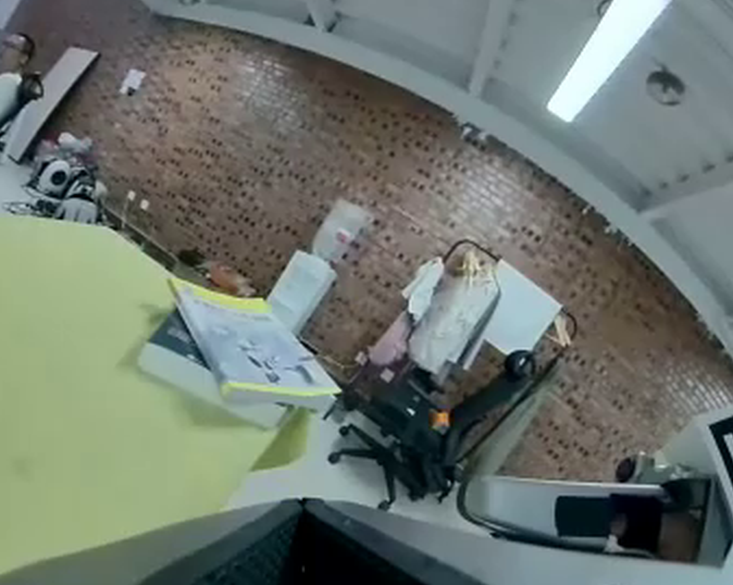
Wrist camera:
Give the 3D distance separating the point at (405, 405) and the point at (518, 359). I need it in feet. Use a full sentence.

Going straight from the point at (405, 405) to the point at (518, 359) covers 2.3 ft.

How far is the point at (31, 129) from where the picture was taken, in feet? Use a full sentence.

The distance from the camera to the point at (31, 129) is 8.8 ft.

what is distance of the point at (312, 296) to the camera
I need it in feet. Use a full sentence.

The point at (312, 296) appears at a camera distance of 7.9 ft.

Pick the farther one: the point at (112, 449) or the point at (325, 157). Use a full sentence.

Checking the point at (112, 449) against the point at (325, 157), the farther from the camera turns out to be the point at (325, 157).

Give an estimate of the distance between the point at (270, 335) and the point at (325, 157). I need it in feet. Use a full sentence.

The vector from the point at (270, 335) to the point at (325, 157) has a length of 8.4 ft.

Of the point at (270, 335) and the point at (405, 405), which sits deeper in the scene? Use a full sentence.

Of the point at (270, 335) and the point at (405, 405), the more distant from the viewpoint is the point at (405, 405).

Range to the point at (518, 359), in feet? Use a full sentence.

The z-distance from the camera to the point at (518, 359) is 5.9 ft.

